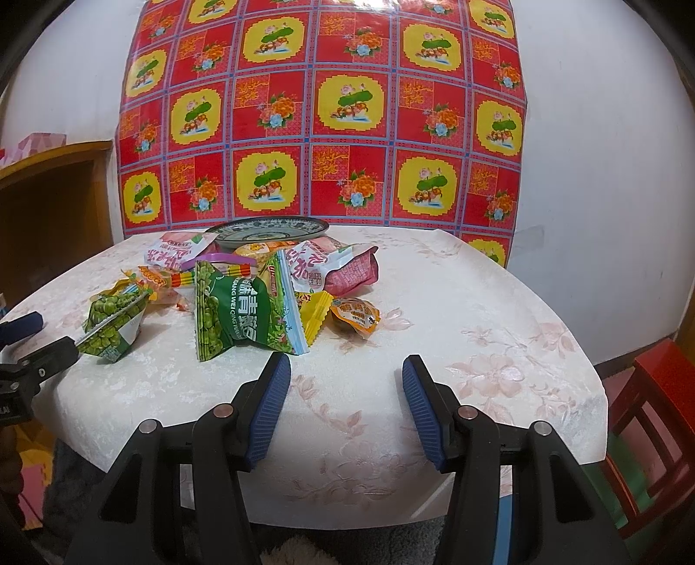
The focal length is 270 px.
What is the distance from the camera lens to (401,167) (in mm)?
431

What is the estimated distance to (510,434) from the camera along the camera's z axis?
65 millimetres

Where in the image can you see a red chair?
[652, 400]

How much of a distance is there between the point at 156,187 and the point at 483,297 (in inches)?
23.21

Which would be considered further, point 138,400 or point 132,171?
point 132,171

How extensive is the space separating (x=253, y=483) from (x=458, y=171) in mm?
522

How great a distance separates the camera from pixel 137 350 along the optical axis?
126 millimetres

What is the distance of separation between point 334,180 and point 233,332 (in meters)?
0.38

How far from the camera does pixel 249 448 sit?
0.07 meters

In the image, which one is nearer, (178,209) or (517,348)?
(517,348)

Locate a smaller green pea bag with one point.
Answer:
(113, 322)

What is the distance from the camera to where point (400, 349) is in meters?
0.15

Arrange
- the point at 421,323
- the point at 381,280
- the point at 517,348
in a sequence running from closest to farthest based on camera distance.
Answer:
1. the point at 517,348
2. the point at 421,323
3. the point at 381,280

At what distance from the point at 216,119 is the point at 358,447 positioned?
527mm

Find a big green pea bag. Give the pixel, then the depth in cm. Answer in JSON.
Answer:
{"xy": [235, 317], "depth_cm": 12.6}

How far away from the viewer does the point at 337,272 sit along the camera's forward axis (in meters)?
0.18

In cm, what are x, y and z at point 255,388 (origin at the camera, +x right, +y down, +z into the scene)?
(-3.4, 3.6, 9.0)

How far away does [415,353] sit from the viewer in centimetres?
14.3

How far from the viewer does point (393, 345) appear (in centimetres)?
15.0

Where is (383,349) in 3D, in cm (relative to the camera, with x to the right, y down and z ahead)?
(2.0, 3.3, 14.6)

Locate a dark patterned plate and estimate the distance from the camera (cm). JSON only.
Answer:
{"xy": [269, 228], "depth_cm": 39.9}

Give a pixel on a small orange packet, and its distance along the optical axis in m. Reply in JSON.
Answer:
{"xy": [354, 315], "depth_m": 0.154}
